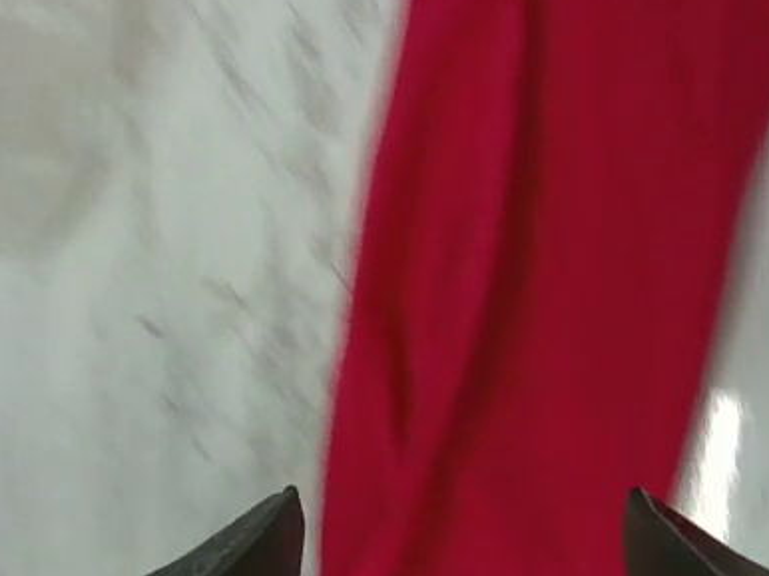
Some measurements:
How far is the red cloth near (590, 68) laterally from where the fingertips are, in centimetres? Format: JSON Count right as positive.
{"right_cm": 4.8}
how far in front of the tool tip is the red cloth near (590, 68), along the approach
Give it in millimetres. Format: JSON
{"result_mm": 198}
